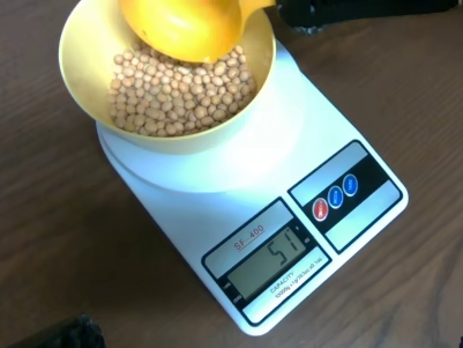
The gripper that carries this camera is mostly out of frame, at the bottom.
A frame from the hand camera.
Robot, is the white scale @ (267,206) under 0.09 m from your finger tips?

no

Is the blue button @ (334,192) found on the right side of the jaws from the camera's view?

yes

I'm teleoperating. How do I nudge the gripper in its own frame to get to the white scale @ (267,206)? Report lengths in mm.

The fingertips will meet the white scale @ (267,206) after a gripper-frame move of 12 mm left, 37 mm down and 156 mm forward.

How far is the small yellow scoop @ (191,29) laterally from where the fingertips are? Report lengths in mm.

For the small yellow scoop @ (191,29): 53 mm left.

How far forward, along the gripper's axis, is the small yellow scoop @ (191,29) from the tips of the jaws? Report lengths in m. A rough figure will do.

That'd be 0.16 m.

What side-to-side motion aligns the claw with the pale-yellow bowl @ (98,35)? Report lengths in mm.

110 mm left, approximately.

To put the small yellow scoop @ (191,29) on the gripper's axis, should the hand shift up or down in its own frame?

To aim directly at the small yellow scoop @ (191,29), the end effector must shift, in its own frame, up.

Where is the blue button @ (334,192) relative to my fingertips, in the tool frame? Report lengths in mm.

In the gripper frame, the offset from the fingertips to the blue button @ (334,192) is 34 mm right, 33 mm down and 171 mm forward.

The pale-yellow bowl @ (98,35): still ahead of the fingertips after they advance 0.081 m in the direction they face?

yes

